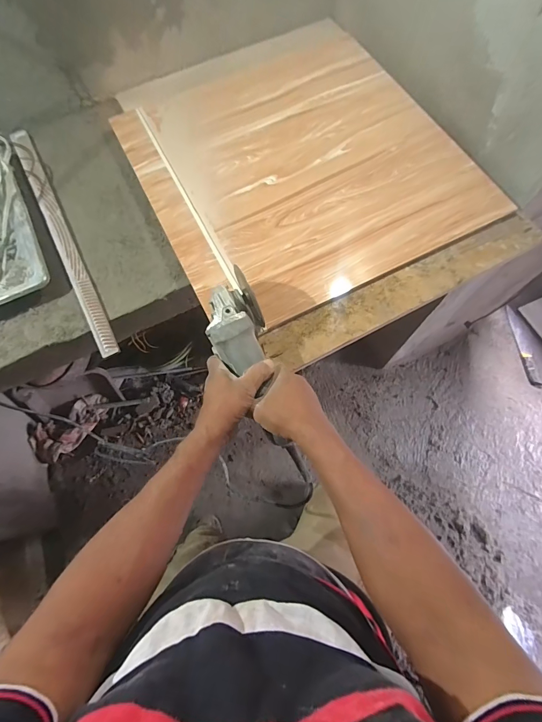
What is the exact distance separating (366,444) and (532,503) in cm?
67.7

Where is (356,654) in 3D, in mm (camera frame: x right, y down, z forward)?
(72, 247, 285)

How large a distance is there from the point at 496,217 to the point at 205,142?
59.2 centimetres

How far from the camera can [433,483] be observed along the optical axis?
1340 mm

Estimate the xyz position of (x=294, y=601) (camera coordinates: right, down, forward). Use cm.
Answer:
(2.2, 21.9, 30.8)

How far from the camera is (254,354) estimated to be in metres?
0.48

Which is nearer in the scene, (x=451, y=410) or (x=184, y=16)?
(x=184, y=16)

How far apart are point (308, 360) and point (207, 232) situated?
0.31m

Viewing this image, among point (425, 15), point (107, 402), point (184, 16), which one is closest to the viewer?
point (425, 15)

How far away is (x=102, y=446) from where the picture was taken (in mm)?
1417

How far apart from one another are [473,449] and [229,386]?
1.36 metres

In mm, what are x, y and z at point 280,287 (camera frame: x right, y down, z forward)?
(16, -126, 579)

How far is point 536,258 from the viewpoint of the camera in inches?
37.48

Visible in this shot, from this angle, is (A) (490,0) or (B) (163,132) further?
(B) (163,132)

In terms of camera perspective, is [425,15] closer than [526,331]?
Yes

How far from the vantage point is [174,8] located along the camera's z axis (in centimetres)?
71.0

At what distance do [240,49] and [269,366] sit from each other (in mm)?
832

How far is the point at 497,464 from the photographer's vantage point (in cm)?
138.7

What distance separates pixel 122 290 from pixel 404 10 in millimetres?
791

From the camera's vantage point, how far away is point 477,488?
53.34 inches

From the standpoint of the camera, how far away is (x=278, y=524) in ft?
4.25

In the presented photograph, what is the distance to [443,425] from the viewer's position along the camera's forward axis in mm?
1433

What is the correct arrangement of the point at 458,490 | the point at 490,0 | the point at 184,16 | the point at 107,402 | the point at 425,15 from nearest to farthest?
the point at 490,0 → the point at 425,15 → the point at 184,16 → the point at 458,490 → the point at 107,402
